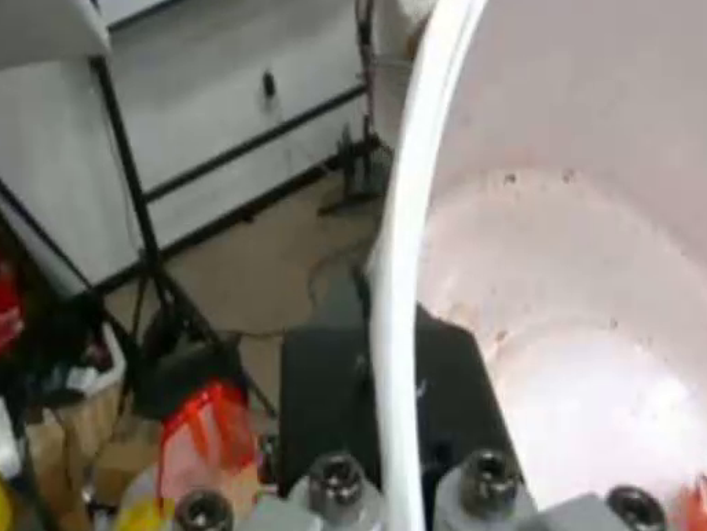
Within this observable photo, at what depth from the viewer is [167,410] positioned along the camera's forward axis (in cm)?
200.7

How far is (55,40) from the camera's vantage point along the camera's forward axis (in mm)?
1479

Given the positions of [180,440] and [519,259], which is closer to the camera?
[519,259]

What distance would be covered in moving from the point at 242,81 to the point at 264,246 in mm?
545

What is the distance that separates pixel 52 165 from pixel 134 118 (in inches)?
13.96

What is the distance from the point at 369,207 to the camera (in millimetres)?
3007

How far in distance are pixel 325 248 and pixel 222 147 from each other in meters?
0.591

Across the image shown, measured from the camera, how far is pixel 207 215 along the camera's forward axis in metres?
3.011

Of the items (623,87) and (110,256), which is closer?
(623,87)

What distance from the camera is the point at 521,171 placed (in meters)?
0.227

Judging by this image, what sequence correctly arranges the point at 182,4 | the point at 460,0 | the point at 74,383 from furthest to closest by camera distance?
the point at 182,4
the point at 74,383
the point at 460,0

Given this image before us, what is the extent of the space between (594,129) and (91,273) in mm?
2894

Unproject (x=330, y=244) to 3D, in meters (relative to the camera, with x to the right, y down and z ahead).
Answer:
(-0.100, -0.063, 2.830)

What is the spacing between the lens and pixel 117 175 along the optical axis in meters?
2.793

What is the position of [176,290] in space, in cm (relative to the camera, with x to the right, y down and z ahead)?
(-59.6, 6.6, 222.9)

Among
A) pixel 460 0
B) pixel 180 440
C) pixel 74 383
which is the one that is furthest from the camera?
pixel 74 383

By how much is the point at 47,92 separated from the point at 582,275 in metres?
2.714

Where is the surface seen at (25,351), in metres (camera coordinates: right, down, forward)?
(-1.160, 0.228, 2.288)

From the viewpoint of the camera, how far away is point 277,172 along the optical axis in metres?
3.122

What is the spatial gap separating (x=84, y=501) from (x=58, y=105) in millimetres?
1389

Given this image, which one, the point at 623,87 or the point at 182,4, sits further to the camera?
the point at 182,4

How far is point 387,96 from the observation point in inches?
79.88

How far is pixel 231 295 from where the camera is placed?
8.803ft
